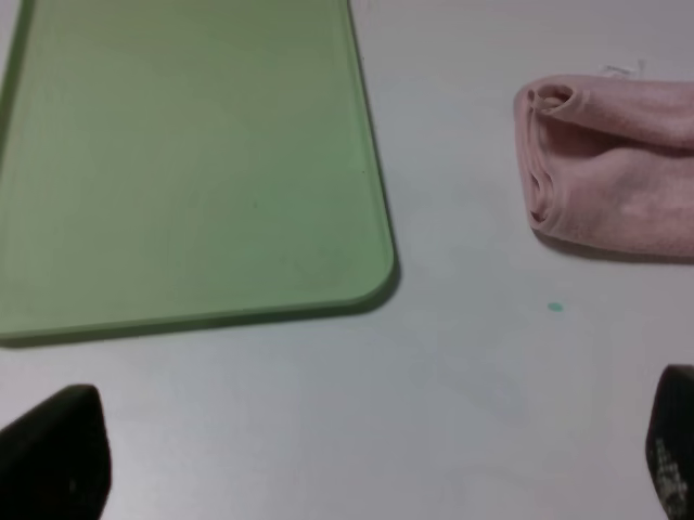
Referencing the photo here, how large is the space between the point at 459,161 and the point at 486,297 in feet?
0.361

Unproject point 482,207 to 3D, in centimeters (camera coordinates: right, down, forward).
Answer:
(9.2, -3.3, 44.9)

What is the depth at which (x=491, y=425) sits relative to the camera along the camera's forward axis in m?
0.369

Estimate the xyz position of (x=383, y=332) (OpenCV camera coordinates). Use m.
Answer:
(0.023, 0.046, 0.400)

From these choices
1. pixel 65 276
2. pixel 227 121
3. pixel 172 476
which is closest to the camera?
pixel 172 476

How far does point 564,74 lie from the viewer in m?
0.516

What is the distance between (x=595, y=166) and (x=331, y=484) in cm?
25.3

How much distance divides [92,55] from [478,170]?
0.319 metres

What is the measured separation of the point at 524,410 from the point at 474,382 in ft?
0.100

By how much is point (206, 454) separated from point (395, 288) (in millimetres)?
149

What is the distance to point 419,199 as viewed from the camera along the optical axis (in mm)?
453

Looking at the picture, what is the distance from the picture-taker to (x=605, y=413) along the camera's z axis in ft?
1.218

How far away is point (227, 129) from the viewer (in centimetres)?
48.8

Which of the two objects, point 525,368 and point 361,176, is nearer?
point 525,368

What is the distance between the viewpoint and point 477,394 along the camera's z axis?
378 mm

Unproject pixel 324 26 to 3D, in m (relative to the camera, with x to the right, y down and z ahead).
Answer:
(-0.017, -0.190, 0.548)

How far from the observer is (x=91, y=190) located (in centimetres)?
45.9

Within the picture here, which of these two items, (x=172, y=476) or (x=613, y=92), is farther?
(x=613, y=92)

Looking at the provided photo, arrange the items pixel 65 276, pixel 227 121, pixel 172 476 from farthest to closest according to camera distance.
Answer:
pixel 227 121, pixel 65 276, pixel 172 476

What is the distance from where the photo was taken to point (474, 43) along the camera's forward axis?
1.759ft

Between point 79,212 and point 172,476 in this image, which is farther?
point 79,212

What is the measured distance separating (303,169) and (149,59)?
0.170 metres

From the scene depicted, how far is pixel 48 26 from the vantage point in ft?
1.808
